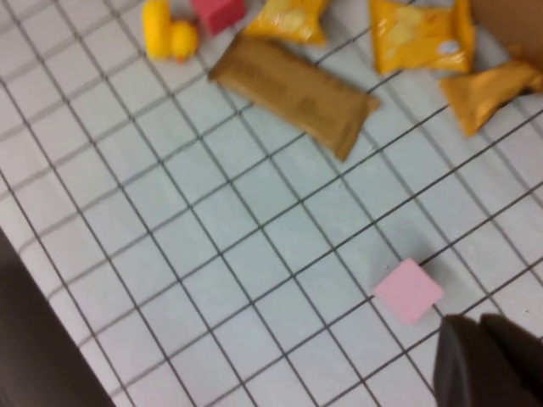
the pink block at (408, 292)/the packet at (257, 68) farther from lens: packet
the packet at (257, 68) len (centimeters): 13.5
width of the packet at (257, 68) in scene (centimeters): 5.4
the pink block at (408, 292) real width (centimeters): 3.7
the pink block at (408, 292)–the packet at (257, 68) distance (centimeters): 22.4
